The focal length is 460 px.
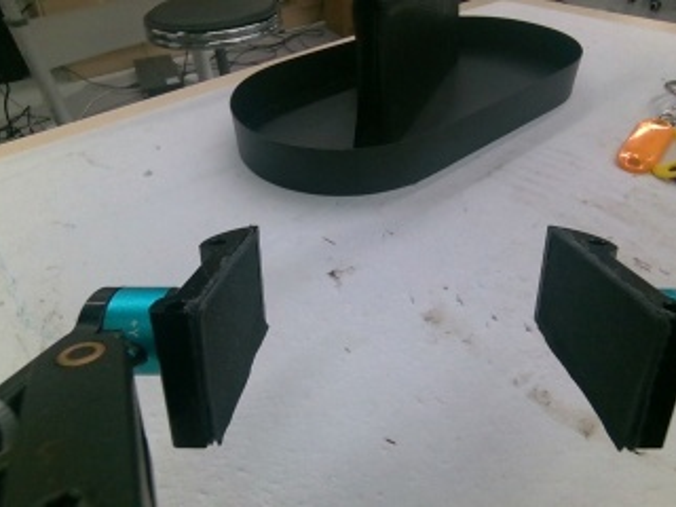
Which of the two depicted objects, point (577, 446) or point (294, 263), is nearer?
point (577, 446)

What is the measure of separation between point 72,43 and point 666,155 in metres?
1.754

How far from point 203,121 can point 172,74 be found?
6.257 feet

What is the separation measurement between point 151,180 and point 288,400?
186 mm

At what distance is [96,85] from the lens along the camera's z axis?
6.946ft

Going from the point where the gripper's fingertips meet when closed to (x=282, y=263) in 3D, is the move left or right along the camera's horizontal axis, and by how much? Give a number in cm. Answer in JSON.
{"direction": "left", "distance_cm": 4.3}

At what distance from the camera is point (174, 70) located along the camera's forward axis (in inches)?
80.97

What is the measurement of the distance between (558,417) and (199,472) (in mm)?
124

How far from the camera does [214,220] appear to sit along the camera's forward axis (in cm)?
25.6

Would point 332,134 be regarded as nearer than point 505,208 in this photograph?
No

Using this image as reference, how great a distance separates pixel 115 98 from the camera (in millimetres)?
1999

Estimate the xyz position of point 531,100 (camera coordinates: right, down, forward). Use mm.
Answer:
(133, -105, 307)

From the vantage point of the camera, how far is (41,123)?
1.729 meters

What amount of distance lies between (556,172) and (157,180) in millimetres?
247

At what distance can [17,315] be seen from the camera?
211 millimetres

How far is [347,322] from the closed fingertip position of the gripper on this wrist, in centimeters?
8.6

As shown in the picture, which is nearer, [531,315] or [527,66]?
[531,315]

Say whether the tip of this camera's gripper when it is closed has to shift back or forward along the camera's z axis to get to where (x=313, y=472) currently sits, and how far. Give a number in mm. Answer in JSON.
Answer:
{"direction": "forward", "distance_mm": 37}

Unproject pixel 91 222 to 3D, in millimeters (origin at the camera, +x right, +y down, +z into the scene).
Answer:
(-137, -17, 263)

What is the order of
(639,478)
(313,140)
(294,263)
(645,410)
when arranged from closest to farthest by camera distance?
(645,410), (639,478), (294,263), (313,140)

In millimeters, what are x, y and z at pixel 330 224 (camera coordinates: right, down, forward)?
(-4, -15, 247)

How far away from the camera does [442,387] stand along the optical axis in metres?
0.169

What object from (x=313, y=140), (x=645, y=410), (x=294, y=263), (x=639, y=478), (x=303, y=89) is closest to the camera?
(x=645, y=410)

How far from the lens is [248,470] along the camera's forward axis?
15.1 cm

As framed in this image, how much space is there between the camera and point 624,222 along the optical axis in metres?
0.233

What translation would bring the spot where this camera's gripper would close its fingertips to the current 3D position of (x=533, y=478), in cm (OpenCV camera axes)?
(4.7, 6.4, 2.9)

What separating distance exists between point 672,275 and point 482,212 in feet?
0.307
